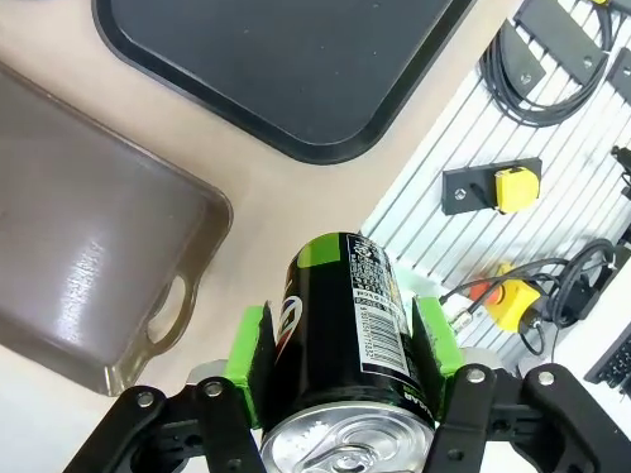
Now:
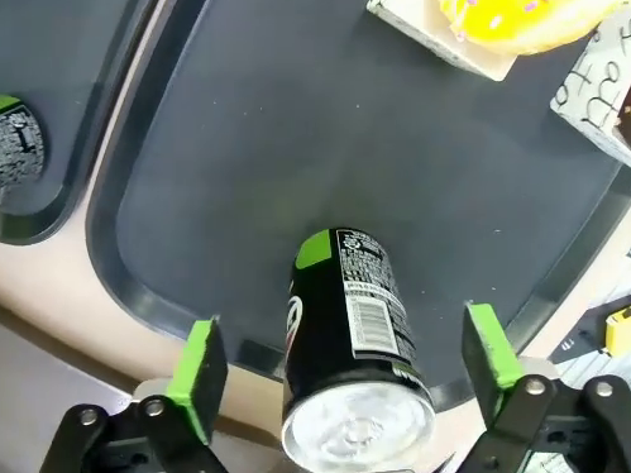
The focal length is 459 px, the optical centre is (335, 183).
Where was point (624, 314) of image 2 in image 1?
[510, 171]
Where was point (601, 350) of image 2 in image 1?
[494, 209]
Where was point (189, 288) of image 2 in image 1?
[157, 31]
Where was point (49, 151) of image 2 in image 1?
out of view
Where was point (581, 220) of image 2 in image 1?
[440, 10]
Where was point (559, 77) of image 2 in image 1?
out of view
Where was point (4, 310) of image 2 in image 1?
[2, 67]
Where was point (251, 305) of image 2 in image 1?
[199, 46]
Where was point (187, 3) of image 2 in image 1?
out of view
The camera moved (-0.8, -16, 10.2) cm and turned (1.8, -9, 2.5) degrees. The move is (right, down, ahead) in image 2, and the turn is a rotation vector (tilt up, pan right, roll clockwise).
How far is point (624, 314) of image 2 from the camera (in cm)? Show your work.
Match in image 1: (510, 171)
Lens distortion: too large to triangulate
Depth ~ 44.1 cm
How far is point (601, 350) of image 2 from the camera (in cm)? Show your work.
Match in image 1: (494, 209)
Lens distortion: too large to triangulate
Depth ~ 46.0 cm
